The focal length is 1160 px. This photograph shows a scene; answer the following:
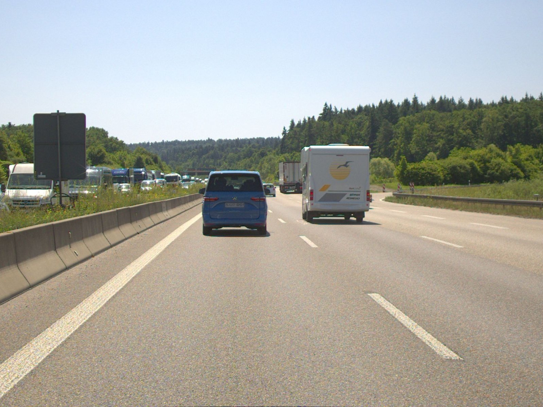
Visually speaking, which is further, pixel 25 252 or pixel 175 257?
pixel 175 257

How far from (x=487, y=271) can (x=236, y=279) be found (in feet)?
14.6

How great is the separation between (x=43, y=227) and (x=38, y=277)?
5.33 ft

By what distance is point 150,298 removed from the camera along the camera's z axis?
1465 cm

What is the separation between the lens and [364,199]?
43.0m

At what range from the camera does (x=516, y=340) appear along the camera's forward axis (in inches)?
440

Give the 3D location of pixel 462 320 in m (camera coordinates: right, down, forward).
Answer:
(2.07, 1.25, 12.63)

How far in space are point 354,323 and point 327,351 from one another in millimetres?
2181

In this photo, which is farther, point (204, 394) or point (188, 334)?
point (188, 334)

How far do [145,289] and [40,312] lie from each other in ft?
9.80

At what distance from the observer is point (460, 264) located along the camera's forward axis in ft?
68.7

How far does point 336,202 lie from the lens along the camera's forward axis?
141 ft

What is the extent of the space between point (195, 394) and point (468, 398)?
1.89 meters

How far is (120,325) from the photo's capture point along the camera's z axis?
39.3 feet

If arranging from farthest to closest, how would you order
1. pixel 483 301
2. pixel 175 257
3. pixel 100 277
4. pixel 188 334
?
pixel 175 257, pixel 100 277, pixel 483 301, pixel 188 334

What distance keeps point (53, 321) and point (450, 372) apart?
480 cm

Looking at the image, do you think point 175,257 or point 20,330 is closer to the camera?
point 20,330

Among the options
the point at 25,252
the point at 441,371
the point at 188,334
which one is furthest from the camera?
the point at 25,252

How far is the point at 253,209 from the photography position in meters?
31.9

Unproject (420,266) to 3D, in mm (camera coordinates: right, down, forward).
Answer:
(2556, 1083, 20057)

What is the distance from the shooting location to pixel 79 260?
20.0 m

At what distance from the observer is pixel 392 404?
7.80m

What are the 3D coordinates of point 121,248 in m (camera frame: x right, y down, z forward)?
(-3.19, 0.95, 24.68)
